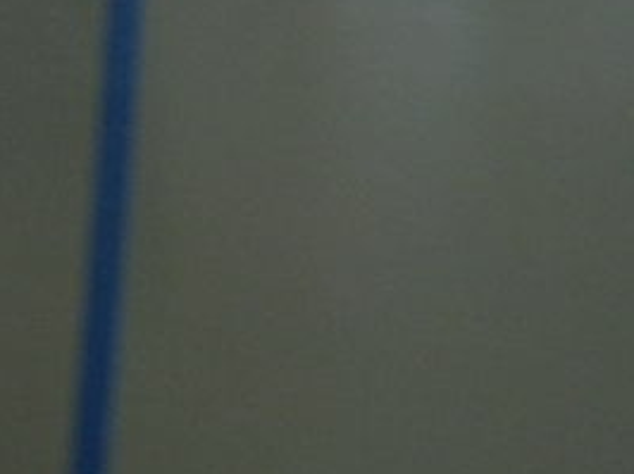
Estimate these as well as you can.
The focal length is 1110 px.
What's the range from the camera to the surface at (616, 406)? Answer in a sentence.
In this image, the depth of the surface at (616, 406) is roughly 30.1 centimeters.
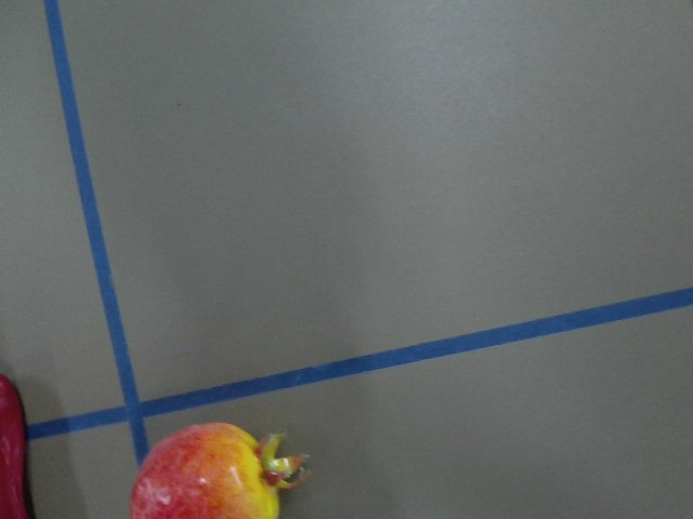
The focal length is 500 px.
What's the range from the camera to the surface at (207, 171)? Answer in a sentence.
In this image, the depth of the surface at (207, 171) is roughly 32.5 centimeters.
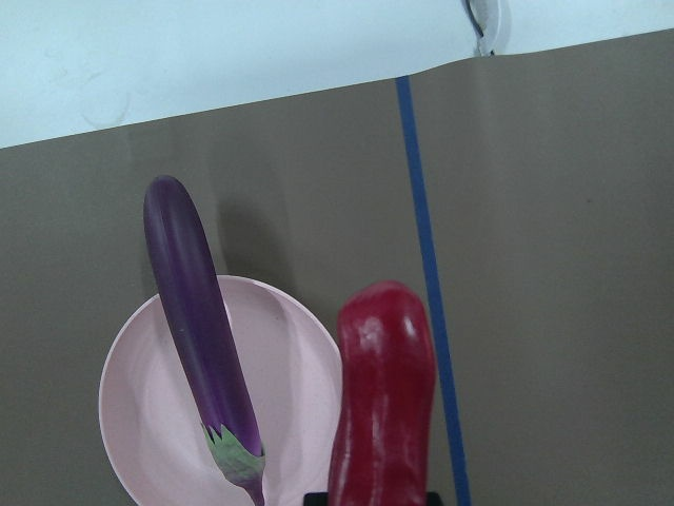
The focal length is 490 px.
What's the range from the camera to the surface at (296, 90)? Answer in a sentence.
In this image, the depth of the surface at (296, 90) is roughly 47.7 centimeters.
